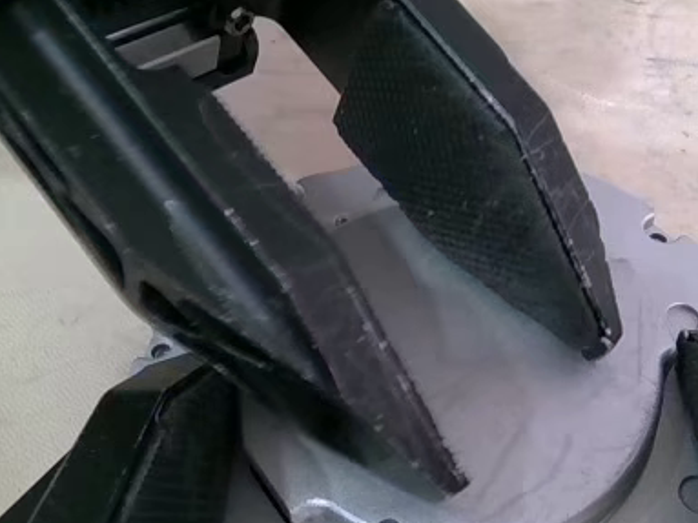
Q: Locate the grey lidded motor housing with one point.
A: (463, 425)
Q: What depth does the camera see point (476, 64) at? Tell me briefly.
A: Roughly 80 millimeters from the viewpoint.
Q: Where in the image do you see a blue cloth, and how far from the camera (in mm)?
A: I can't spot any blue cloth.
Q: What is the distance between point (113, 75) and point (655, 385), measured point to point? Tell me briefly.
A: Looks like 73 millimeters.
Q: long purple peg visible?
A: No.
